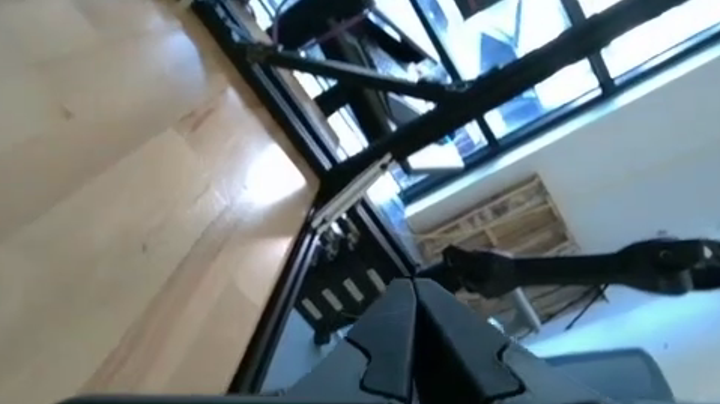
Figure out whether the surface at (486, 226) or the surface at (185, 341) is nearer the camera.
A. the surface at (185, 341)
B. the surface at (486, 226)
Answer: A
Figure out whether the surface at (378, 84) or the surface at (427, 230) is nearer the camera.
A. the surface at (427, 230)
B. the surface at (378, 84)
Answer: B
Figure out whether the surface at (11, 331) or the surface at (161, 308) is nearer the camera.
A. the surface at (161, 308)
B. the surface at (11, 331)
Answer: B
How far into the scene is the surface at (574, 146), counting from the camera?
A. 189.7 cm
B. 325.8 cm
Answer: B
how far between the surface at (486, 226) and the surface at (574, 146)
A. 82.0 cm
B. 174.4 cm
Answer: A
